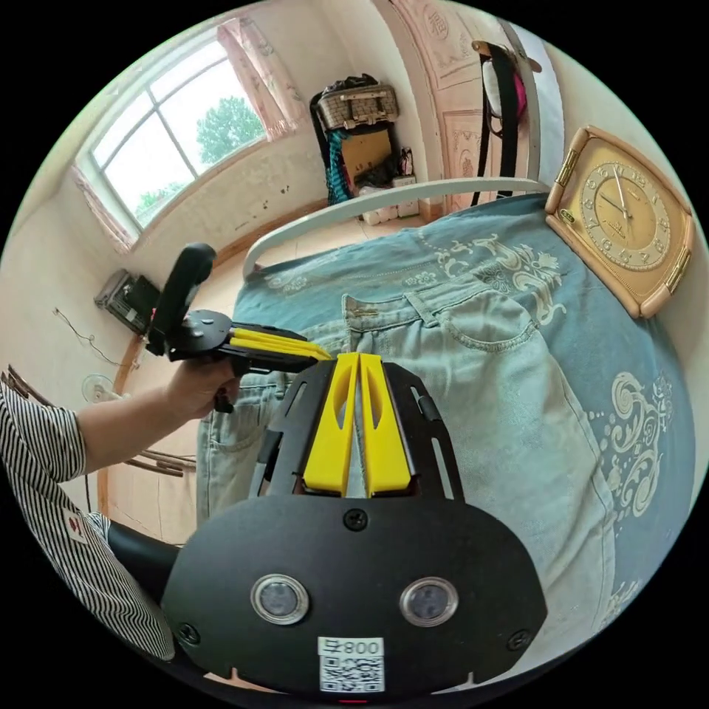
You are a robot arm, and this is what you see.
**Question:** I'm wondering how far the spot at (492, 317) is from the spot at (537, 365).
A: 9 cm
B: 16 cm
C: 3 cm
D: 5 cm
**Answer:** A: 9 cm

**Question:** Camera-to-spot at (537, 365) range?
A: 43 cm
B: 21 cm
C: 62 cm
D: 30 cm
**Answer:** B: 21 cm

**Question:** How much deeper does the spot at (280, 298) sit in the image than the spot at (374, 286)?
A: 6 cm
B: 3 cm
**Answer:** A: 6 cm

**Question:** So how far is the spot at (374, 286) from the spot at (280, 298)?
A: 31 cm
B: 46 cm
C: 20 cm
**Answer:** C: 20 cm

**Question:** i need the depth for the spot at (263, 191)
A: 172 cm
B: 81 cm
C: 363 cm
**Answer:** A: 172 cm

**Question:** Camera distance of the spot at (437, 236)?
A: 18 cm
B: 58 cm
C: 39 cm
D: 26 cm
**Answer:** C: 39 cm

